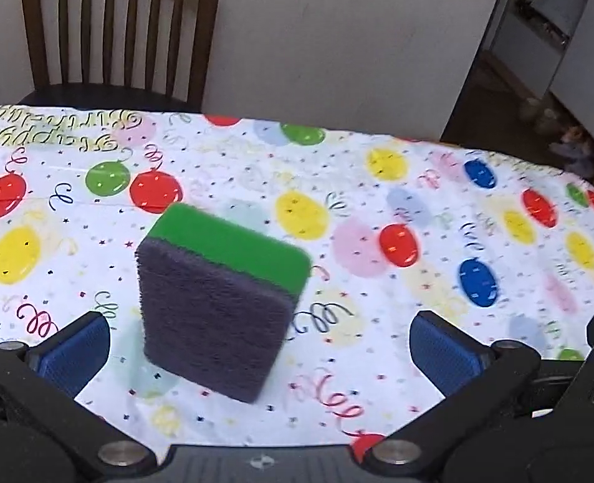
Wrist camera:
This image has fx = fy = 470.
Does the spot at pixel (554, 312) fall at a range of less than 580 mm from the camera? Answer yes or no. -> yes
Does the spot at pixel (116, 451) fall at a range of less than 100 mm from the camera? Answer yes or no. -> yes
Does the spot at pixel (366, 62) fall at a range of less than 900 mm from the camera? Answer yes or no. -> no
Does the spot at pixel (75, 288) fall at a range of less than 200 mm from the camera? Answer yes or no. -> no
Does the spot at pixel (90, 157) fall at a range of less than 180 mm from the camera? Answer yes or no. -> no
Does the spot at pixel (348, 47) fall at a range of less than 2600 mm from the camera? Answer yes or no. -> yes
